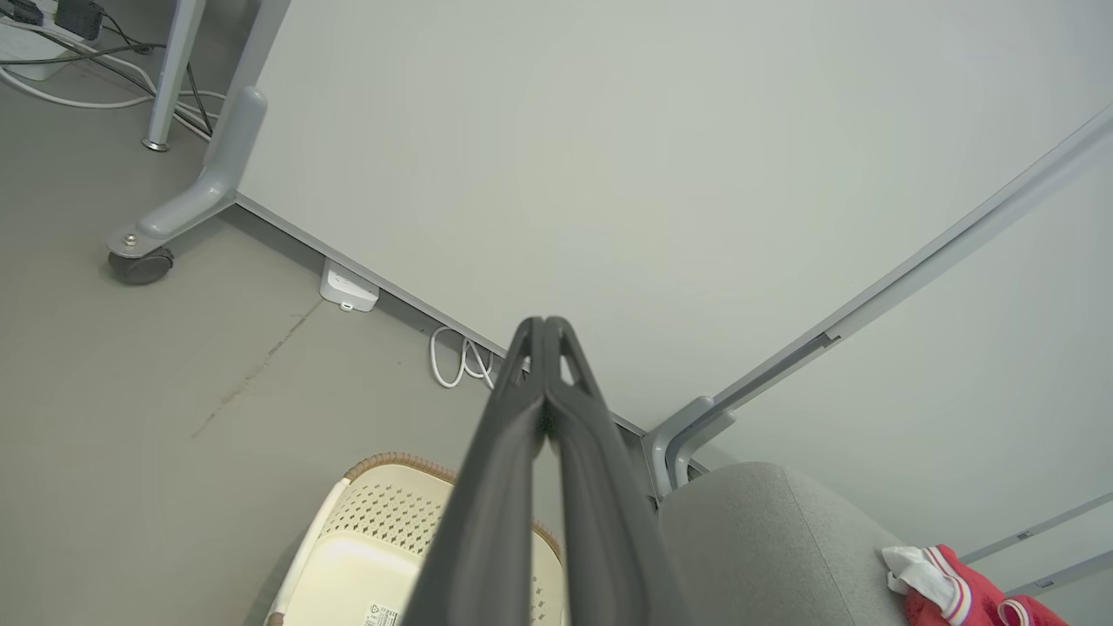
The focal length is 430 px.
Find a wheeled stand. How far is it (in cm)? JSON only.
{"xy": [141, 262], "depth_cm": 52.2}
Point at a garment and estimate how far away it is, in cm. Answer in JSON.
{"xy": [956, 598], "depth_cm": 45.0}
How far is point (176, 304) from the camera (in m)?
0.564
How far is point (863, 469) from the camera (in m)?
1.046
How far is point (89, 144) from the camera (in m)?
0.630
